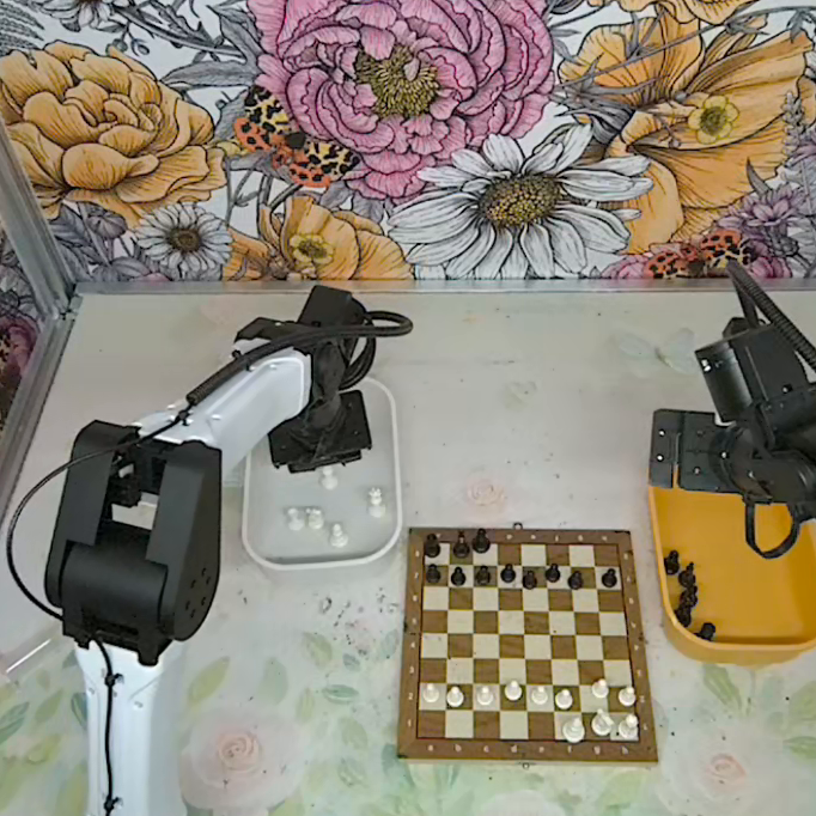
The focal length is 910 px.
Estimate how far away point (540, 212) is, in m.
1.201
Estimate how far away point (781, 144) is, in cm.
112.6
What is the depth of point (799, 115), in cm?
109.2
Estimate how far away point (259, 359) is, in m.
0.708
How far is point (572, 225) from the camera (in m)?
1.221
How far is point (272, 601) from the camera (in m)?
0.945
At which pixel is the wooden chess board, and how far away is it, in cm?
(491, 613), 92.0 cm
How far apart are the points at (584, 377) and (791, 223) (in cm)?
36.1
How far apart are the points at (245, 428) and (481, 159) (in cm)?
59.8
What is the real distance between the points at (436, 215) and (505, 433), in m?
0.313
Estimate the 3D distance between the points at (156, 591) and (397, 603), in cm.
41.7
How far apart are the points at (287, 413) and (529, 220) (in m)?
0.586
